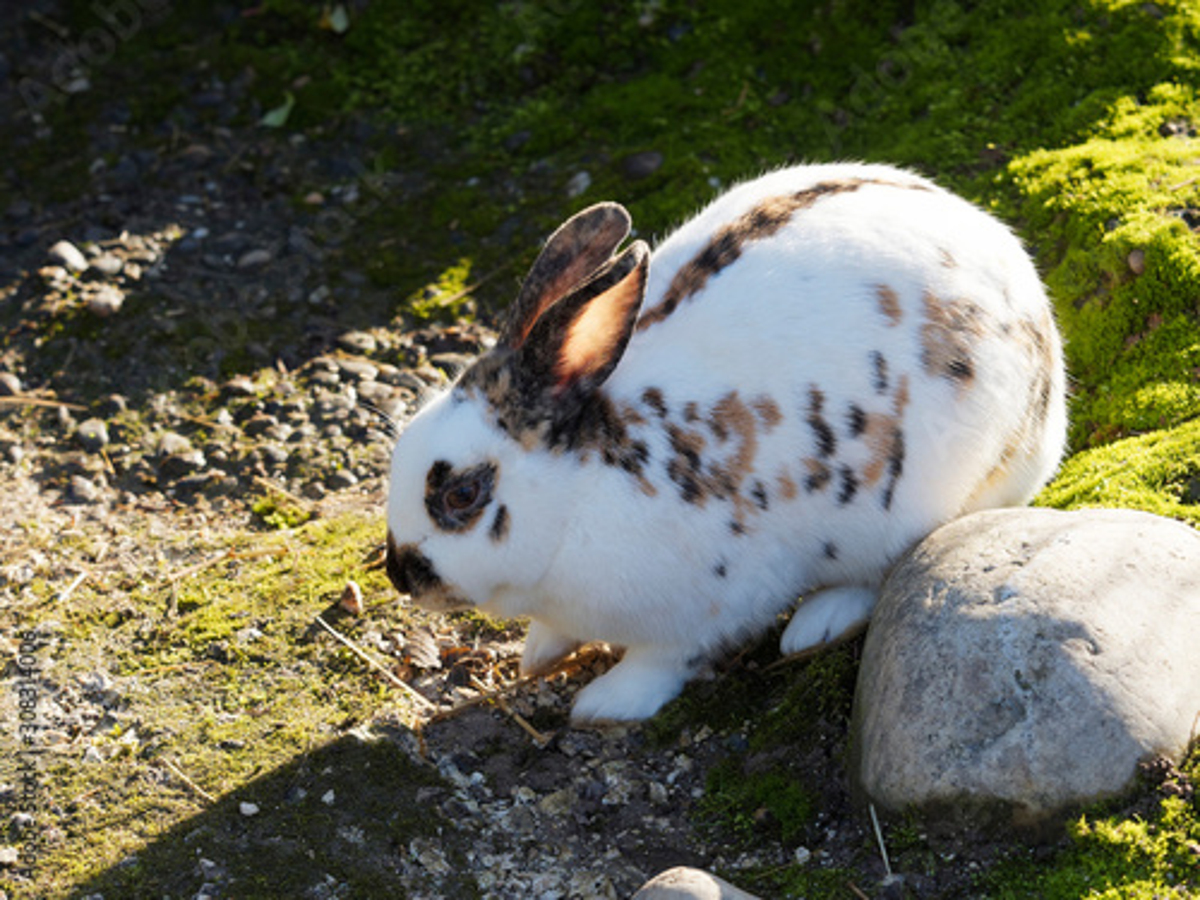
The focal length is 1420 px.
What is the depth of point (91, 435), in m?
6.434
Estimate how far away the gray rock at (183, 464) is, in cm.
631.6
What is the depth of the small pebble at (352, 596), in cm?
533.0
